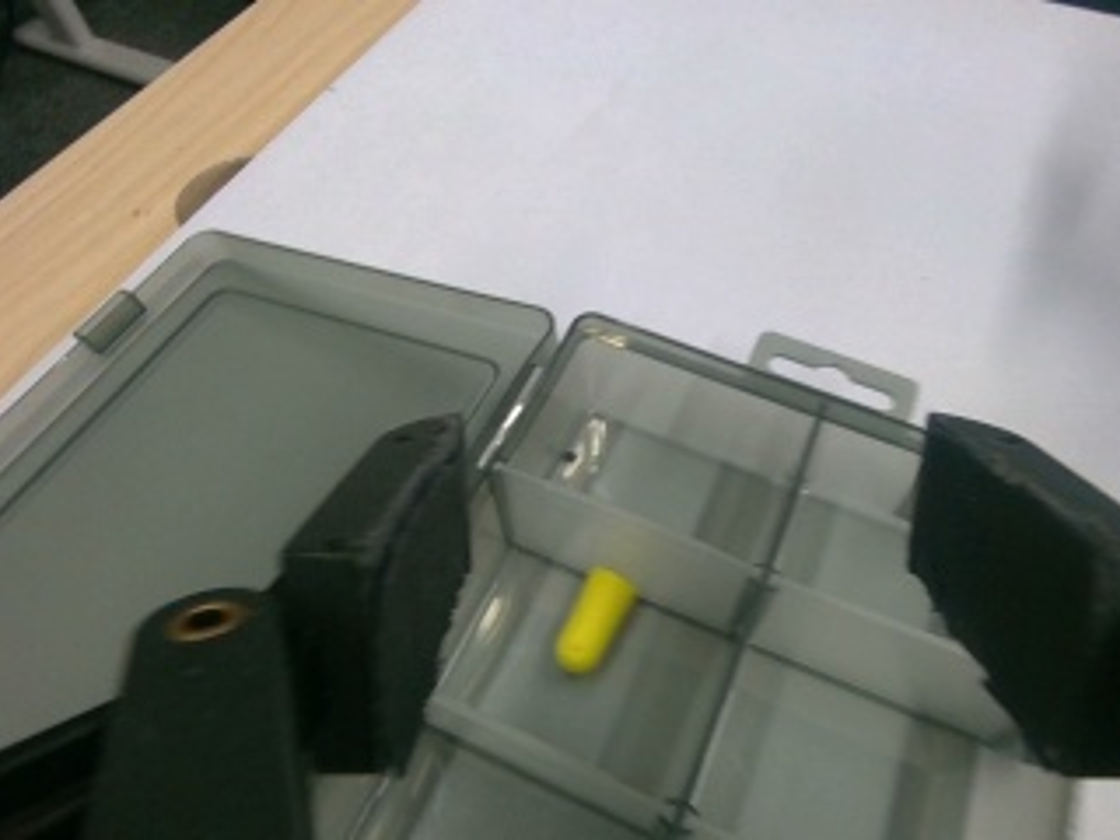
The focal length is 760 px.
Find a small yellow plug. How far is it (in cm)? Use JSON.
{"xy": [593, 621], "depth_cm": 18.2}
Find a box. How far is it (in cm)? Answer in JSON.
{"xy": [838, 456], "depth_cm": 19.4}
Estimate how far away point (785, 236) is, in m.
0.27
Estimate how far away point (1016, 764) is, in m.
0.18
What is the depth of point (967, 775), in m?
0.17
